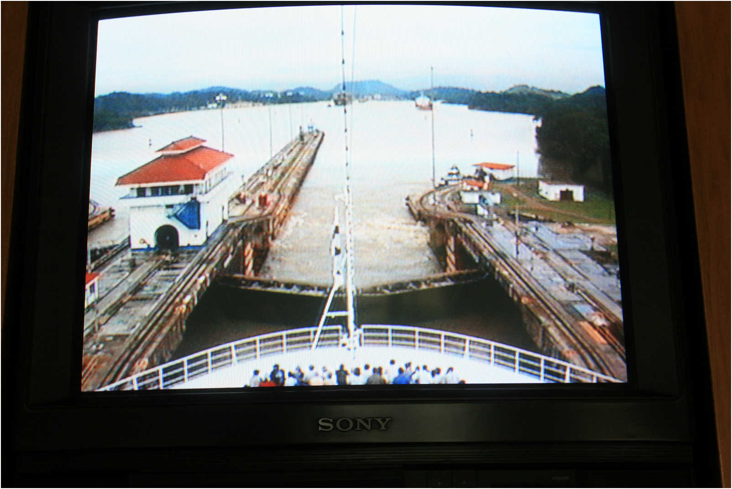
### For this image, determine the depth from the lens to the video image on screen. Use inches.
Depth: 25.7in.

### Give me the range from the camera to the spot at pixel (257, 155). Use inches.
Somewhere near 26.0in.

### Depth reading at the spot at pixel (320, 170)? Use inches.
It's about 26.0in away.

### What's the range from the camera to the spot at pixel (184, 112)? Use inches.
Estimated at 26.1in.

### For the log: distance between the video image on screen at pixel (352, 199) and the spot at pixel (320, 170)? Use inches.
I get 1.4in.

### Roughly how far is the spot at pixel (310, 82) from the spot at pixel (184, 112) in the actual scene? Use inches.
They're about 4.0in apart.

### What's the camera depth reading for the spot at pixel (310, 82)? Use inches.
26.1in, roughly.

